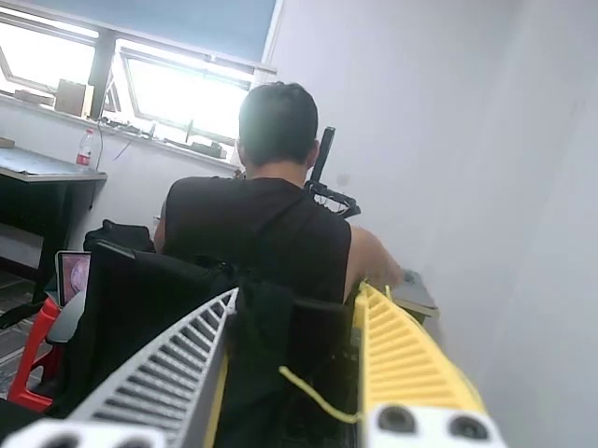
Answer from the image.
### In this picture, how far from the camera is the white wall at [448, 140]?
A: 2.18 m B: 8.16 m C: 4.22 m
A

### 1 m: is the spot at pixel [460, 229] farther than that from the camera?
A: No B: Yes
B

### Okay, how far behind the spot at pixel [495, 390] does the spot at pixel [102, 86] sit?
A: 2.82 m B: 0.67 m C: 1.08 m D: 1.75 m
C

### So how far away from us is the spot at pixel [40, 146] in this picture?
A: 2.67 m B: 1.58 m
A

### What's the camera depth reading for the spot at pixel [274, 102]?
A: 1.80 m B: 1.24 m C: 0.86 m D: 0.60 m
C

### How far does the camera sit from the spot at pixel [63, 129]?
A: 0.65 m B: 2.64 m C: 1.66 m D: 1.04 m
B

